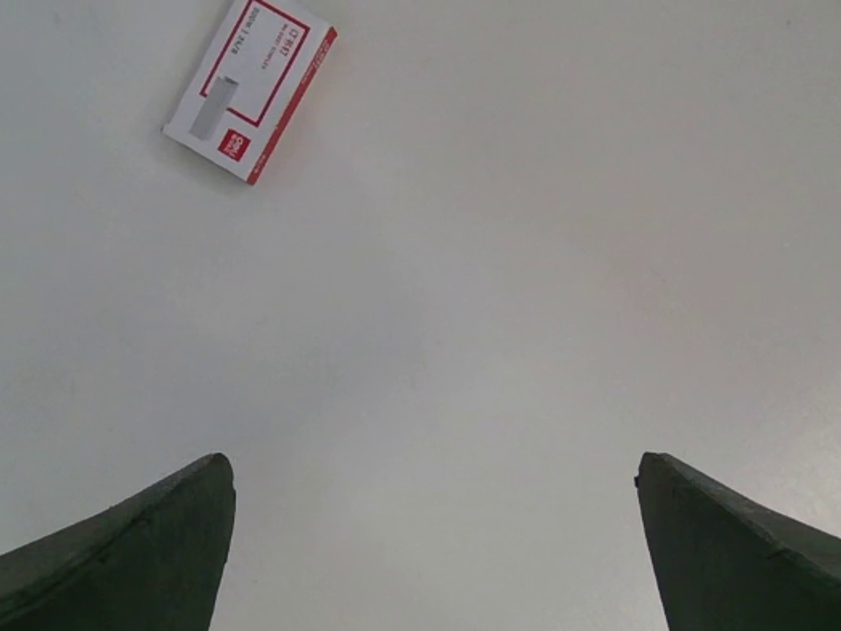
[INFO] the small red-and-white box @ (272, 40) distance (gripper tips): 204 mm
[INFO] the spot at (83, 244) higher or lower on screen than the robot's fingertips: higher
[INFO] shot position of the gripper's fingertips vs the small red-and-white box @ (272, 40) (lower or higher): lower
